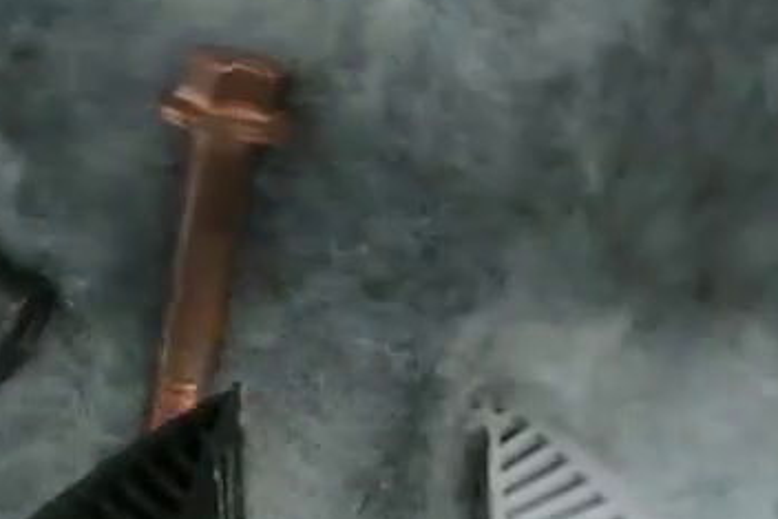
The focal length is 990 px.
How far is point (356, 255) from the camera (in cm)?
14.4
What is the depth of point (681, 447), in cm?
13.9
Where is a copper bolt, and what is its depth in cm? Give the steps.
Position in the image: (226, 102)
Endpoints: (215, 368), (229, 54)
Span in the image = √((229 - 215)² + (368 - 54)²) = 314 px
Real span ≈ 4.6 cm
Depth = focal length × real span / span in the image = 990 × 4.6 / 314 = 14.5 cm
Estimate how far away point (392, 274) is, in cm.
14.3
